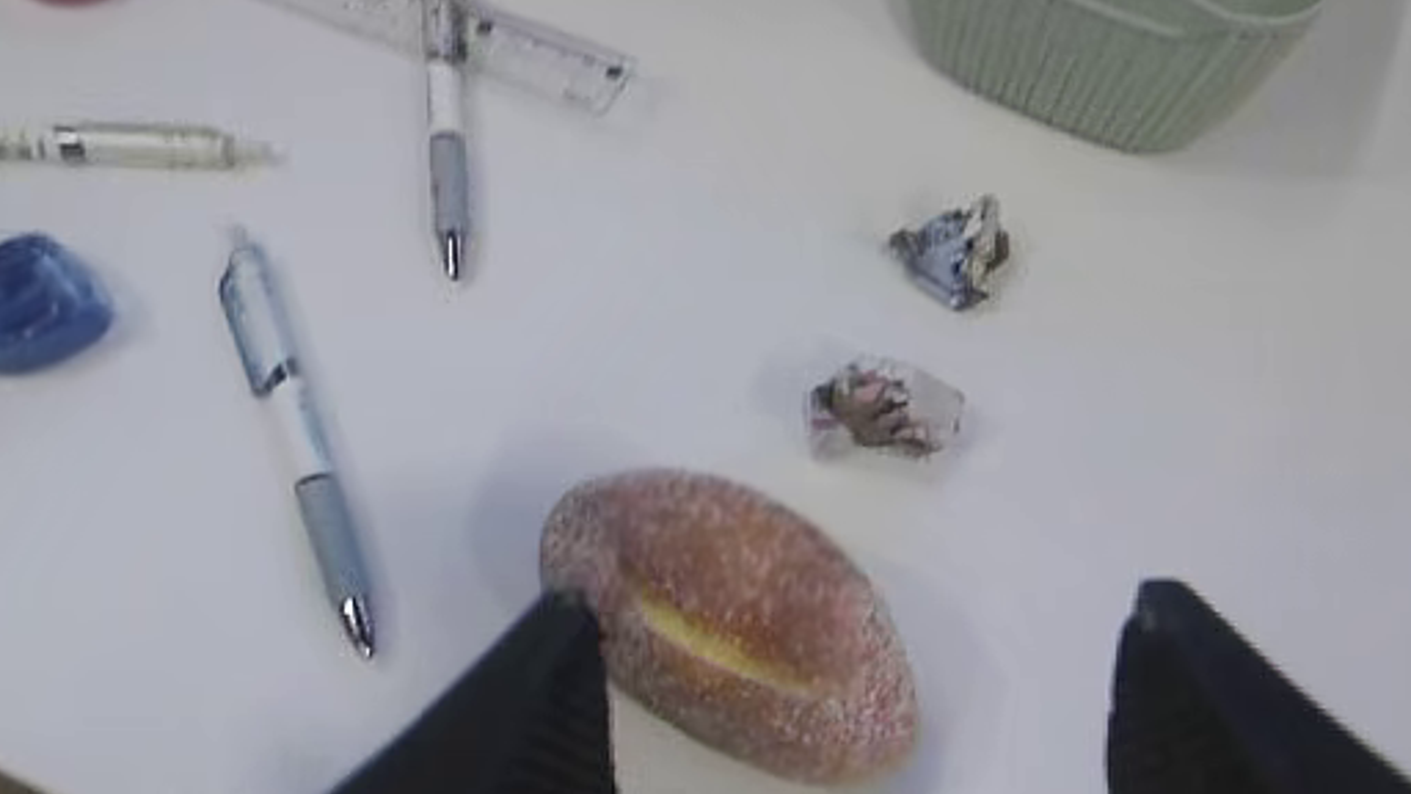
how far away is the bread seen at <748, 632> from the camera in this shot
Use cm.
approx. 33.5 cm

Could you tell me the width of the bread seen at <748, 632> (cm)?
approx. 5.9 cm

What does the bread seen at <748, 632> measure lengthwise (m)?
approx. 0.113 m

